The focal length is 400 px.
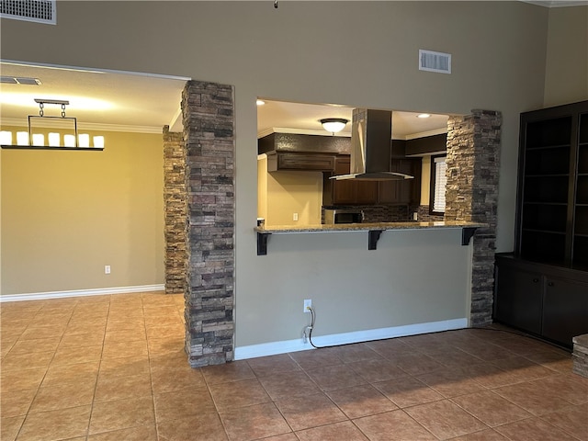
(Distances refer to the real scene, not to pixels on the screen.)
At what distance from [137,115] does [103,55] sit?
1812 millimetres

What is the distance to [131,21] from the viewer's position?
2.95m

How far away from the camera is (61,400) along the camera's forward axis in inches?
108

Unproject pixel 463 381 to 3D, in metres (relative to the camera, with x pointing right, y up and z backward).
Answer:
(1.29, -1.23, -3.06)

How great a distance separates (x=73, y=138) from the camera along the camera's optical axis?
4.15 metres

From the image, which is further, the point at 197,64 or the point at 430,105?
the point at 430,105

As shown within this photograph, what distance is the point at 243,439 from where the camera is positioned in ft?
7.64

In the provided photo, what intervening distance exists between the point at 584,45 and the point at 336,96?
2720mm

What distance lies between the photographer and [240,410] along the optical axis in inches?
104

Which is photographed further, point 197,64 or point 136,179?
point 136,179

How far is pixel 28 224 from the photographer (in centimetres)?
517

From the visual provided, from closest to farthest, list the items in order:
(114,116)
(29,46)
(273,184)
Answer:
(29,46), (114,116), (273,184)

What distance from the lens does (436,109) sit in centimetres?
399

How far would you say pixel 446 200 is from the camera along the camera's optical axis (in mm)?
4539

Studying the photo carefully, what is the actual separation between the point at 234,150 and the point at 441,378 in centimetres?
243

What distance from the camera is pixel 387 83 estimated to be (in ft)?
12.3

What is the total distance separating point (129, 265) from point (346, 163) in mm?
3689

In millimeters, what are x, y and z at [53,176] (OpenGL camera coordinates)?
(-3123, 567, -5227)

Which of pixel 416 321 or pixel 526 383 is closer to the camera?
pixel 526 383

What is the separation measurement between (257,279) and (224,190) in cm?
82

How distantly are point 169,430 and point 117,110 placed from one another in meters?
3.37

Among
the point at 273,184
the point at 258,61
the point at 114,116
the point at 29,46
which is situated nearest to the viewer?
the point at 29,46

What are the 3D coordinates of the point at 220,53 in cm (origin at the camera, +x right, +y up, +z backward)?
(-58, 133, -321)
